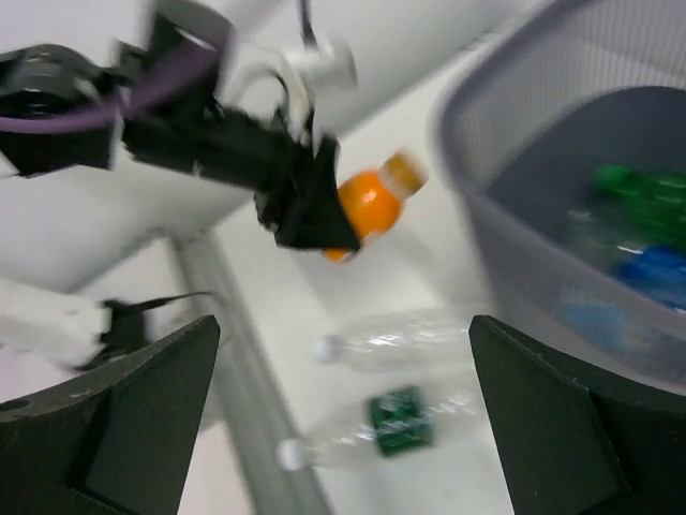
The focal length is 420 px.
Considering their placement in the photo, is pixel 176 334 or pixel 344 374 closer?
pixel 176 334

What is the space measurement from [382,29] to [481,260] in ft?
1.958

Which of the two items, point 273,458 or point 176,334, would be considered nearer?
point 176,334

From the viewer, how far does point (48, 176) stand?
2.208 ft

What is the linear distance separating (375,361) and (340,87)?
0.324 m

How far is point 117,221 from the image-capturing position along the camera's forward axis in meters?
0.771

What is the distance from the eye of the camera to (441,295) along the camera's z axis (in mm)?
536

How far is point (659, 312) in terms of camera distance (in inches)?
7.01

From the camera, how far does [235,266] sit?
69.3 cm

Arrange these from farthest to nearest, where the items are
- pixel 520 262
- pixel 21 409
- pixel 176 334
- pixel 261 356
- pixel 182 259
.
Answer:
1. pixel 182 259
2. pixel 261 356
3. pixel 520 262
4. pixel 176 334
5. pixel 21 409

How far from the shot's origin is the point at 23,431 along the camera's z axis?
61mm

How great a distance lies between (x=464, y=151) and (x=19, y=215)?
2.431 feet

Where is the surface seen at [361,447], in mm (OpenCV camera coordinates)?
(14, 195, 438)

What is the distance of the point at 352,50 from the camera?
755mm

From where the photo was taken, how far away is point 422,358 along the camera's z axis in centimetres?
49.9

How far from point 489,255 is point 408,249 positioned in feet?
0.951

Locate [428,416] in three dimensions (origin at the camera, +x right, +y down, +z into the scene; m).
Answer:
(0.083, 0.161, 0.434)
